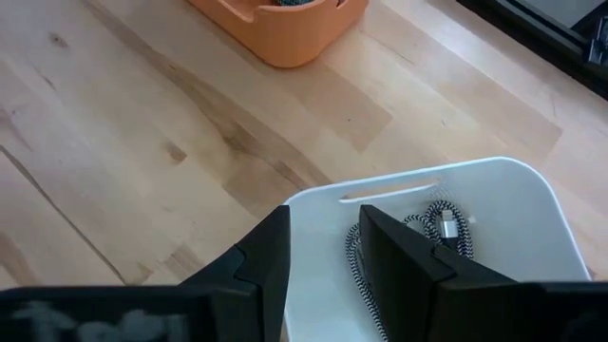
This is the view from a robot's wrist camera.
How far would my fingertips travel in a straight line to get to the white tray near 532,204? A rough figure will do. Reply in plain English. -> About 112 mm from the white tray near 532,204.
